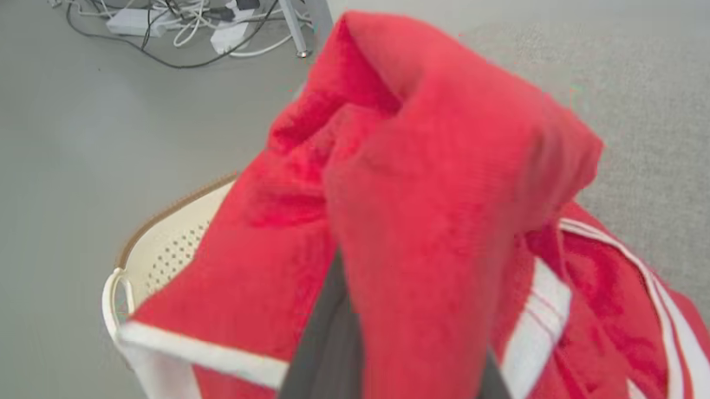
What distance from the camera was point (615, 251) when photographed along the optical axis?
0.538 feet

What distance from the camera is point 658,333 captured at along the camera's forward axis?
144mm

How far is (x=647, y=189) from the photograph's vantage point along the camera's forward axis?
0.215 m

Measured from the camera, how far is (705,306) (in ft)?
0.562

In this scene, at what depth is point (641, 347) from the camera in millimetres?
142

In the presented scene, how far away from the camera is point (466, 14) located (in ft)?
2.246

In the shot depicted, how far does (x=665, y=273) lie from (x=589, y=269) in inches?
2.22

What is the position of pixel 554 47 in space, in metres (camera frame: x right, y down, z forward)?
(0.166, -0.127, 0.329)

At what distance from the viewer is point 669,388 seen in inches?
5.34

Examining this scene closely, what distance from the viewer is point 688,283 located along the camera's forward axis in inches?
7.06

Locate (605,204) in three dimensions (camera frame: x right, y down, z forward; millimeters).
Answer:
(136, 3, 217)

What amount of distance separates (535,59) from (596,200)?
15.5 cm
